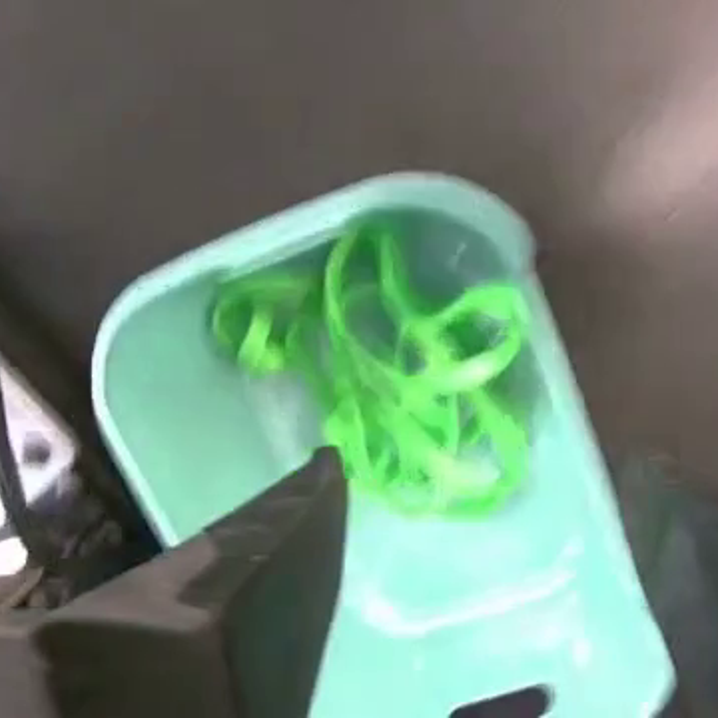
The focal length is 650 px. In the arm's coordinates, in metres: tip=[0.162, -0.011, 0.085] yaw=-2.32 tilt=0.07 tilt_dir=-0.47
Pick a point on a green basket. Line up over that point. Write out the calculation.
Green basket: at (493, 601)
Where the gripper would land: (474, 373)
Offset right in the image ~ 0.008 m
Offset up in the image ~ -0.086 m
Image right, in the arm's axes = (cos(yaw), sin(yaw)) = (cos(-2.32), sin(-2.32)) = (-0.681, -0.732)
Image up, in the arm's axes = (-sin(yaw), cos(yaw)) = (0.732, -0.681)
Move = offset right * image right + offset up * image up = 0.008 * (-0.681, -0.732) + (-0.086) * (0.732, -0.681) = (-0.068, 0.053) m
Goal = tip + move = (0.162, -0.011) + (-0.068, 0.053) = (0.094, 0.042) m
Length of the move = sqrt((-0.068)**2 + 0.053**2) = 0.086 m
Lined up before moving (within 0.02 m)? 0.086 >= 0.02, so no
